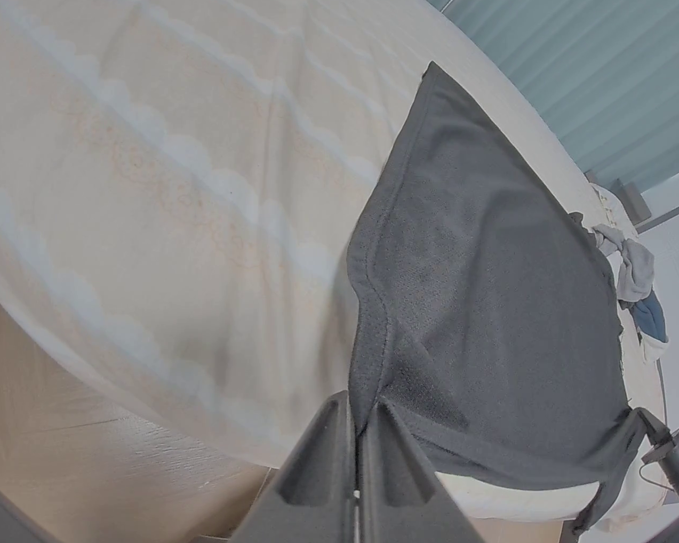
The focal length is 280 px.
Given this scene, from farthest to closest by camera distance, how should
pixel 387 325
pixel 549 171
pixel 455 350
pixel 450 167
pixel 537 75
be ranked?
1. pixel 537 75
2. pixel 549 171
3. pixel 450 167
4. pixel 455 350
5. pixel 387 325

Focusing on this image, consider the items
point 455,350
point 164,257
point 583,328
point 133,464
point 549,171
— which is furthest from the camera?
point 549,171

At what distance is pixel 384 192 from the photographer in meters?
0.168

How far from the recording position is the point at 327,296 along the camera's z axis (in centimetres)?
12.6

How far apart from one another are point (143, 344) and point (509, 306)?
228 mm

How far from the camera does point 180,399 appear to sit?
3.80 inches

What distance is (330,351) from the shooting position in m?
0.118

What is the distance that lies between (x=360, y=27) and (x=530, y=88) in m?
1.464

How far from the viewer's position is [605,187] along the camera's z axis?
4.460ft

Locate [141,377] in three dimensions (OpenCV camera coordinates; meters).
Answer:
(-0.079, 0.043, 0.093)

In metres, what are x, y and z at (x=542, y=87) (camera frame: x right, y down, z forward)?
(1.083, -0.979, 1.075)

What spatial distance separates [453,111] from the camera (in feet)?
0.907

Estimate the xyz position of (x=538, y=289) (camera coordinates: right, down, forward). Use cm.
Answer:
(18.7, 1.9, 22.5)

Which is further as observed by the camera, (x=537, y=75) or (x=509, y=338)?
(x=537, y=75)

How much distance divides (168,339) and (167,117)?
4.06 inches

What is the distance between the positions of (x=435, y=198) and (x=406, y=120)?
9.1 centimetres

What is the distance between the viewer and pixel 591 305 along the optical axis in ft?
0.981

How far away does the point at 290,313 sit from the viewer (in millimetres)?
115

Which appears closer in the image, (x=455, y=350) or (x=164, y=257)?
(x=164, y=257)

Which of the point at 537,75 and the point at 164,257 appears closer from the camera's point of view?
the point at 164,257

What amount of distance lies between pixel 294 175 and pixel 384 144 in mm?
89

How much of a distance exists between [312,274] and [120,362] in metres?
0.089

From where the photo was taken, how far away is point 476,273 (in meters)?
0.181
